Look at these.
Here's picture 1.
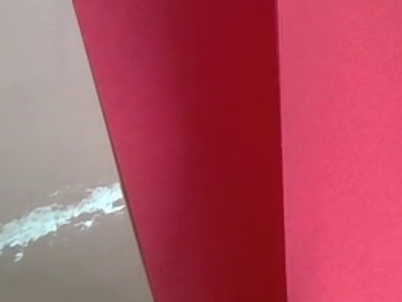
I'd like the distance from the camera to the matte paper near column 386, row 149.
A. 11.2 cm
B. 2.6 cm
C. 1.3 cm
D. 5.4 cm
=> A.
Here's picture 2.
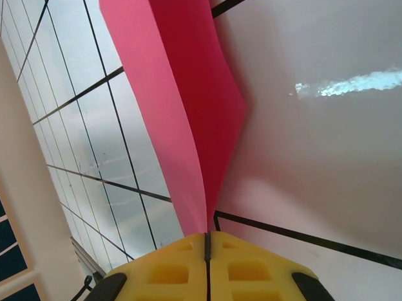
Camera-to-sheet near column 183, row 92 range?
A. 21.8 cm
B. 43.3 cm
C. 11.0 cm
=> C.
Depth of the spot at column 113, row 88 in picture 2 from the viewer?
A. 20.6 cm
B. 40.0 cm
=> A.
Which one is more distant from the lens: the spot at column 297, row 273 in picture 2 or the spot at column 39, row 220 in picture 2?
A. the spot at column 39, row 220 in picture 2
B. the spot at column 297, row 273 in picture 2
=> A.
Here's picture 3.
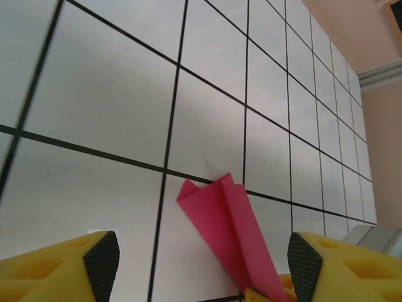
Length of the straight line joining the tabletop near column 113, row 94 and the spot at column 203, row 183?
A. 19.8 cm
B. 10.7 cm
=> B.
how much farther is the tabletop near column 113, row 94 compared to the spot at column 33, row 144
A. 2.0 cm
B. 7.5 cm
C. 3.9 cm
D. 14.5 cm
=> C.
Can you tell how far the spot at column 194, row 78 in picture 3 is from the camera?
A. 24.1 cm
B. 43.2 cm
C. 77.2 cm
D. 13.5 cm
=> A.
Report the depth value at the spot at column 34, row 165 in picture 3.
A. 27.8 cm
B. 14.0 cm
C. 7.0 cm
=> B.
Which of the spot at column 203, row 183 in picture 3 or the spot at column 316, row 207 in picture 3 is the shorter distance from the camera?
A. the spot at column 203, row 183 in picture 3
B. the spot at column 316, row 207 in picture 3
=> A.
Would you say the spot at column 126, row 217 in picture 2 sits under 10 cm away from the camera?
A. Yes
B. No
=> B.
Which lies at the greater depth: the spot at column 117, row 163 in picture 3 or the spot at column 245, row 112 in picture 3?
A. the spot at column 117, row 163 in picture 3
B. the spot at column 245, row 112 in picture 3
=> B.
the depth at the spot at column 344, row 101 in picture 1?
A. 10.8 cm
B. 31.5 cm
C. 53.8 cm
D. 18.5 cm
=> A.
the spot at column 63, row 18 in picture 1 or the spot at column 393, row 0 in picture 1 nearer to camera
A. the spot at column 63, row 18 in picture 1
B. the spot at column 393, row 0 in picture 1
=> A.
